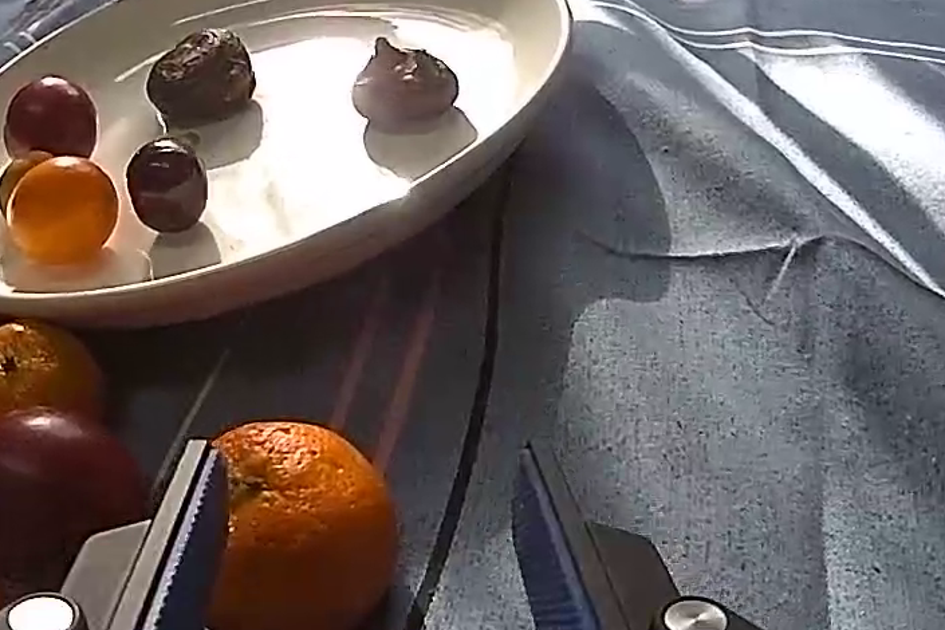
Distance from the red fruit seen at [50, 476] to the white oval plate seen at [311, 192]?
0.137 m
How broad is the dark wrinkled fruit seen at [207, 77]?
0.044 m
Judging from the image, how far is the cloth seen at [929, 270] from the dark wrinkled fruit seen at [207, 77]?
0.259 m
